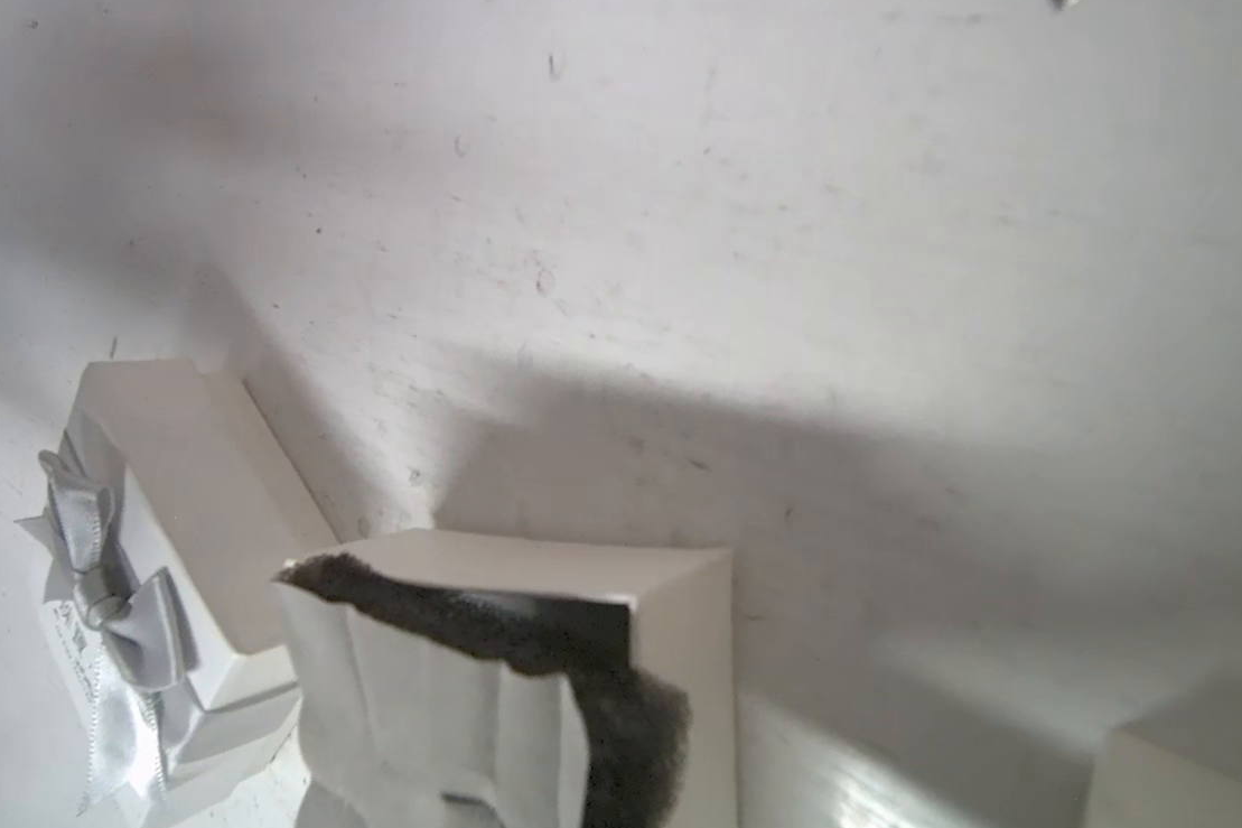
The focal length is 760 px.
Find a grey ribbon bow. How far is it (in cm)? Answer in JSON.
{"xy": [134, 620], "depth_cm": 15.4}
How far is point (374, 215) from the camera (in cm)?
15.7
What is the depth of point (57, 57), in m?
0.235
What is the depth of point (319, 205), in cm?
16.8
